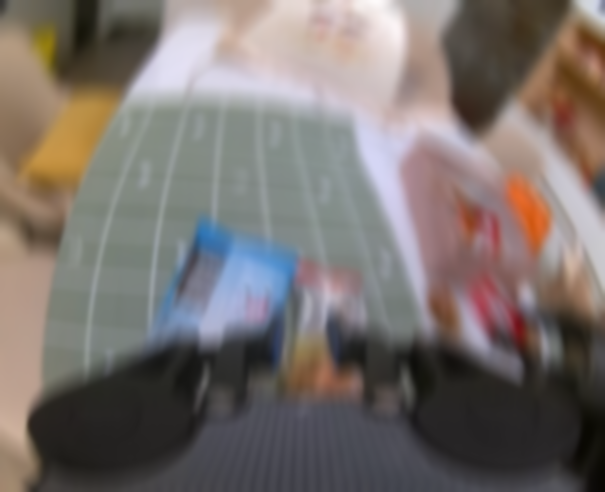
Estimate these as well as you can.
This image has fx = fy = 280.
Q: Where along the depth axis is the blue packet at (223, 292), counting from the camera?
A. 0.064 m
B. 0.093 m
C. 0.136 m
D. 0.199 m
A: D. 0.199 m
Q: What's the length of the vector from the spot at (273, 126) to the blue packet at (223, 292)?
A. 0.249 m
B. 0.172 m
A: A. 0.249 m
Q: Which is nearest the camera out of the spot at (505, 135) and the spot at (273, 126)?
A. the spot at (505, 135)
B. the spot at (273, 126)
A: B. the spot at (273, 126)
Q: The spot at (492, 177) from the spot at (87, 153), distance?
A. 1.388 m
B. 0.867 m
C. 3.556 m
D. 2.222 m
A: B. 0.867 m
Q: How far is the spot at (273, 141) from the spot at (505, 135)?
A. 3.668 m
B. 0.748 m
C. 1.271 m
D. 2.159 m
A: C. 1.271 m
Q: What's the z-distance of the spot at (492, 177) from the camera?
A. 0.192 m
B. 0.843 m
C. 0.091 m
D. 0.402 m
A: D. 0.402 m
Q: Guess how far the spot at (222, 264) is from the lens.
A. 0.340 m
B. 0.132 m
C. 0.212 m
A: C. 0.212 m
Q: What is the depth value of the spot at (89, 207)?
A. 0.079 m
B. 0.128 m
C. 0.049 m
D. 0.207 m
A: D. 0.207 m
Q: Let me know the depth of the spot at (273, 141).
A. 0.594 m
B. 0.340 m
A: B. 0.340 m
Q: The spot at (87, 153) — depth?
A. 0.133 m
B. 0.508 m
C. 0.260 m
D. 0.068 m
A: B. 0.508 m
